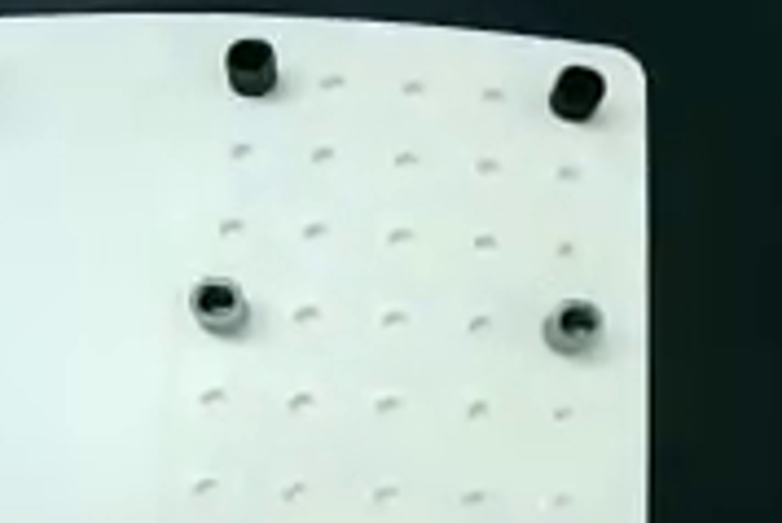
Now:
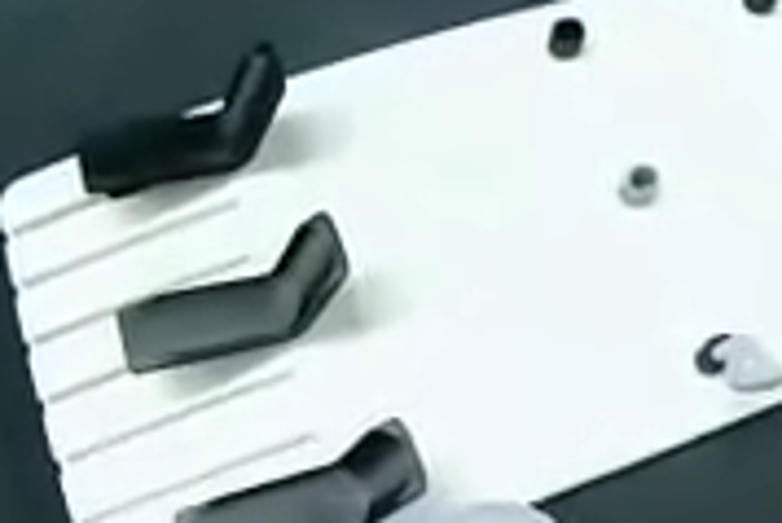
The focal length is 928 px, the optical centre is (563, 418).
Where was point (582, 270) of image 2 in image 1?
[91, 390]
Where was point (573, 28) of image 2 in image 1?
[260, 56]
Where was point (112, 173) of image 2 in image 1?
out of view
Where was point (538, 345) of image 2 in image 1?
[5, 462]
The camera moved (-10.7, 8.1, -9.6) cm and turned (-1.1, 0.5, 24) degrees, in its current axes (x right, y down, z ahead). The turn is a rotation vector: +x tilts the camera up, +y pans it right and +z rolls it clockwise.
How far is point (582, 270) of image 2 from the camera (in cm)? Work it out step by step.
Same point in image 1: (91, 390)
Lens distortion: too large to triangulate
Depth ≈ 28.8 cm
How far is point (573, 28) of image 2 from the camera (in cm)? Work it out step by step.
Same point in image 1: (260, 56)
Lens distortion: too large to triangulate
Depth ≈ 29.5 cm
